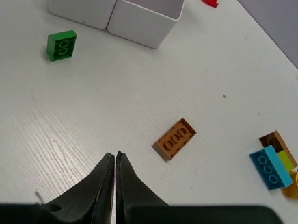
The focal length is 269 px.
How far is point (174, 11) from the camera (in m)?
0.400
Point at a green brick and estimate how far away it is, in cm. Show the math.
Position in the image: (61, 44)
Edges: (46, 49), (74, 42)
Span in the image = √((74 − 46)² + (49 − 42)²) = 29 px
Actual span ≈ 4.0 cm
Distance from the camera = focal length × actual span ÷ span in the image = 269 × 4.0 ÷ 29 = 37.1 cm
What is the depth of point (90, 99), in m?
0.376
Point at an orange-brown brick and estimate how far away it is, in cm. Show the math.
Position in the image: (174, 138)
Edges: (167, 132), (182, 147)
Span in the image = √((182 − 167)² + (147 − 132)²) = 21 px
Actual span ≈ 3.1 cm
Distance from the camera = focal length × actual span ÷ span in the image = 269 × 3.1 ÷ 21 = 39.7 cm
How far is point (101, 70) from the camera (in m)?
0.399
